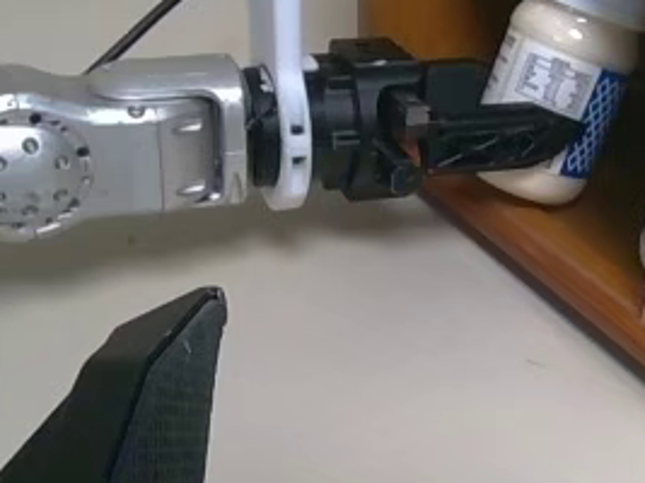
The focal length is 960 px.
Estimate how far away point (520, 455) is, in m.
0.318
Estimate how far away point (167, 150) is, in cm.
32.2
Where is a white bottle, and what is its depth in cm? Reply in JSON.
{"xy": [568, 49], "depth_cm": 35.9}
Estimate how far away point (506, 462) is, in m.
0.316
